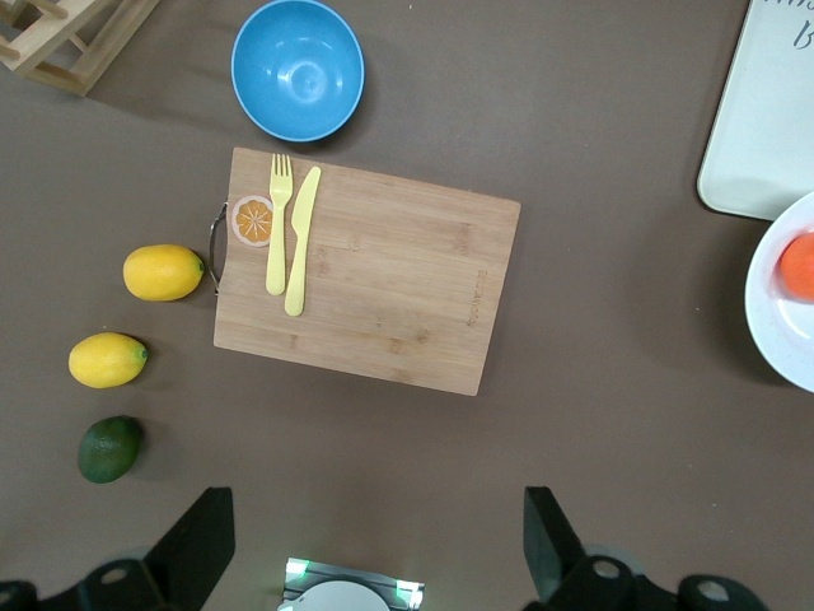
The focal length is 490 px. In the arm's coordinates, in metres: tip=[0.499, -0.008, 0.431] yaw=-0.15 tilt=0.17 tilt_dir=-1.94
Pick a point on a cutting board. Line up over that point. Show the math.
Cutting board: at (408, 255)
Spot straight below the gripper: (415, 272)
Offset right in the picture ≈ -0.008 m
Offset up in the picture ≈ 0.020 m
Picture right, in the arm's axes = (cos(yaw), sin(yaw)) = (cos(-0.15), sin(-0.15)) = (0.989, -0.149)
Picture up, in the arm's axes = (-sin(yaw), cos(yaw)) = (0.149, 0.989)
Move = offset right * picture right + offset up * picture up = -0.008 * (0.989, -0.149) + 0.020 * (0.149, 0.989) = (-0.005, 0.021) m
Goal = tip + move = (0.499, -0.008) + (-0.005, 0.021) = (0.494, 0.013) m
Distance to move = sqrt((-0.005)^2 + 0.021^2) = 0.022 m
Lined up before moving (within 0.02 m)? 0.022 >= 0.02, so no
